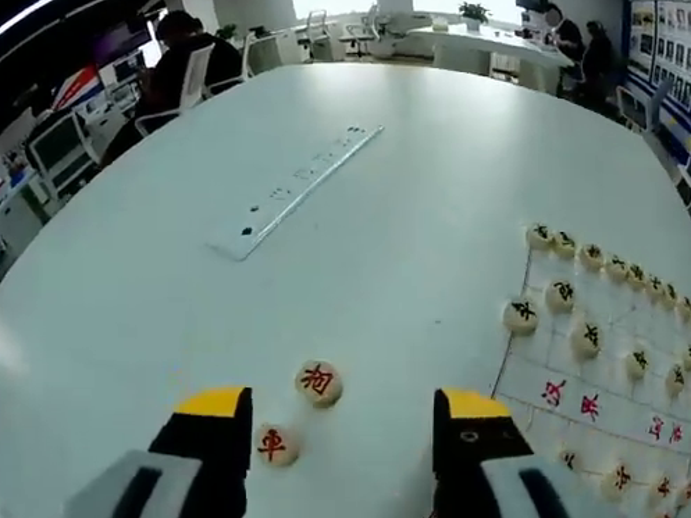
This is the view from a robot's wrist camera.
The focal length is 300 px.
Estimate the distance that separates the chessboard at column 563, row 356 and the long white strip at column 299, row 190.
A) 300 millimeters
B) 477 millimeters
A
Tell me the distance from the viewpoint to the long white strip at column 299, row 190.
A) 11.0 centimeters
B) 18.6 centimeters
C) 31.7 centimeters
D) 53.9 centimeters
C
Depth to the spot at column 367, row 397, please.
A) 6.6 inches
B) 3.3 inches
A
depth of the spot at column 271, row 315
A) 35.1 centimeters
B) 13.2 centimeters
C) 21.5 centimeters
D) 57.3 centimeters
C
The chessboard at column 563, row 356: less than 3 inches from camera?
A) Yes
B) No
B
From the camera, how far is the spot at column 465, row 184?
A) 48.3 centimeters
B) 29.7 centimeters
B
